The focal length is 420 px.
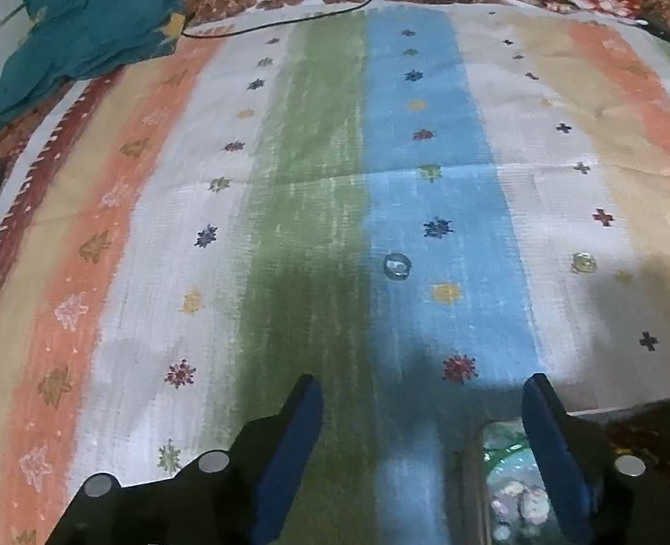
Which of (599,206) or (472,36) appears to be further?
(472,36)

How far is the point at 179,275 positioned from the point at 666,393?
0.369 meters

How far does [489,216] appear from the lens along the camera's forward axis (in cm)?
31.1

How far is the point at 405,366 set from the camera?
0.254m

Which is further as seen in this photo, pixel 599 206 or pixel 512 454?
pixel 599 206

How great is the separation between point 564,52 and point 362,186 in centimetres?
38.7

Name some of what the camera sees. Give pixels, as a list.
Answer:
- green glassy bangle (499, 437)

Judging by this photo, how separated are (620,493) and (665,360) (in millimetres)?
239

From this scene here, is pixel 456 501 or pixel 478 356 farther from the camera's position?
pixel 478 356

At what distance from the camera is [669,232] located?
0.274m

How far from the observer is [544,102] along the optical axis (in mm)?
388

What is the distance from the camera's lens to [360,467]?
0.219 meters

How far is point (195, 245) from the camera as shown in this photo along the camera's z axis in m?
0.331

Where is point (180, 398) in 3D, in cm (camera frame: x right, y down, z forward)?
(-10.6, 8.1, 25.7)

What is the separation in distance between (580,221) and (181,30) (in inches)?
27.75

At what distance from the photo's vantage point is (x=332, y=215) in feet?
1.092

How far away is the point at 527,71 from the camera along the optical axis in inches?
16.91

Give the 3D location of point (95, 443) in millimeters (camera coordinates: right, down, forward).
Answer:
(-176, 116, 244)
